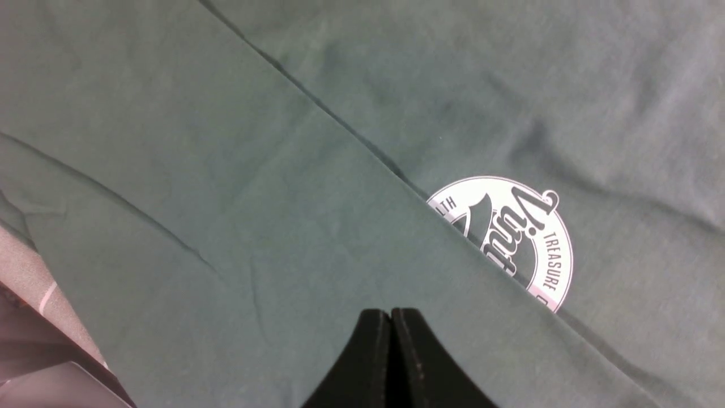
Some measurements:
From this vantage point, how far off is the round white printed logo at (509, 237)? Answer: About 25.5 cm
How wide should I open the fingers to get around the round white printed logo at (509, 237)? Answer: About 4.4 cm
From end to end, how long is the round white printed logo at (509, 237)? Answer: About 6.8 cm
